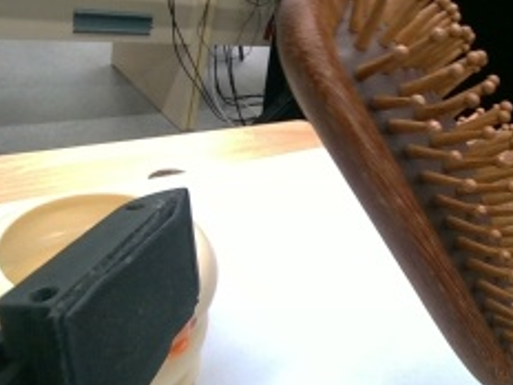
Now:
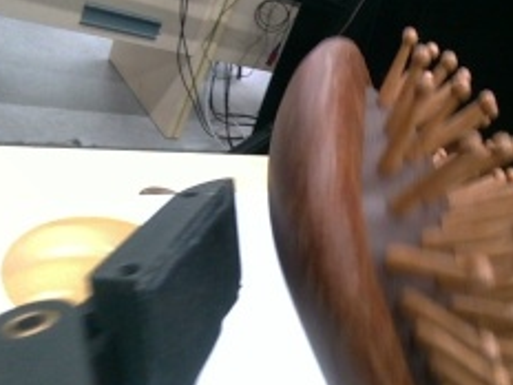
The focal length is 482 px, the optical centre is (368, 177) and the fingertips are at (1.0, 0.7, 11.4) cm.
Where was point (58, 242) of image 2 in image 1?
[58, 227]
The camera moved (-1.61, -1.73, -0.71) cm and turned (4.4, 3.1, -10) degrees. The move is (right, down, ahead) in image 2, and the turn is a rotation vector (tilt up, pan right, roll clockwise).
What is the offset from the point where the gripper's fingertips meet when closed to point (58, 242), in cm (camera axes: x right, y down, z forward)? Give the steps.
Match in image 1: (58, 227)
Lens distortion: small
Corrected for the turn = (58, 227) rotated by (-4.4, -3.1, 10) degrees = (10, 208)
Shift in x = 10 - 58 = -48 px
Pixels from centre = 10 - 368 = -358 px
Depth = (focal length * move right - pixels from centre * move ahead) / shift = (482 * (-1.61) - (-358) * (-0.71)) / (-48) = (-776.02 - 254.18) / (-48) = -1030.2 / (-48) = 21.5 cm
Right of the camera: about -14.0 cm
Down from the camera: about 2.9 cm
From the fingertips = (right, down, depth) - fingertips = (-14.0, 2.9, 21.5) - (1.0, 0.7, 11.4) = (-15.0, 2.2, 10.1) cm
Between the fingers? no
